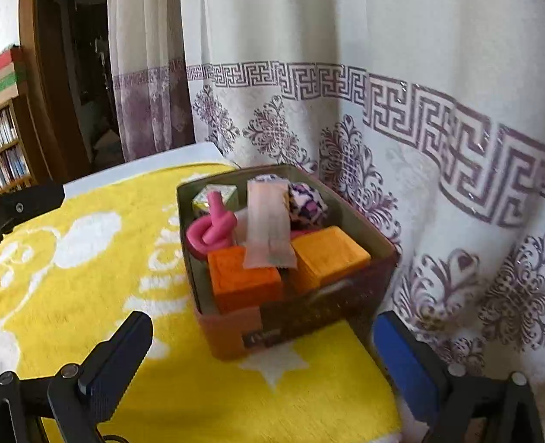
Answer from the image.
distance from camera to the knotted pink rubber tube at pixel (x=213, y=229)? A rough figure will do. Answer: The knotted pink rubber tube at pixel (x=213, y=229) has a depth from the camera of 26 cm.
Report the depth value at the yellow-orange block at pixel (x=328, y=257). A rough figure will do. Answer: From the viewpoint of this photo, the yellow-orange block at pixel (x=328, y=257) is 22 cm away.
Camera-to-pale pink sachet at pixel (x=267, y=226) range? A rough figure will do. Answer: The distance between the lens and the pale pink sachet at pixel (x=267, y=226) is 23 cm.
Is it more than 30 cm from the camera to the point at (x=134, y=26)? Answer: Yes
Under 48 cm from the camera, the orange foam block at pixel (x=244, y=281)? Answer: Yes
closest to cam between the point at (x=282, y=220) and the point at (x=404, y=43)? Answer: Out of the point at (x=282, y=220) and the point at (x=404, y=43), closest to the camera is the point at (x=404, y=43).
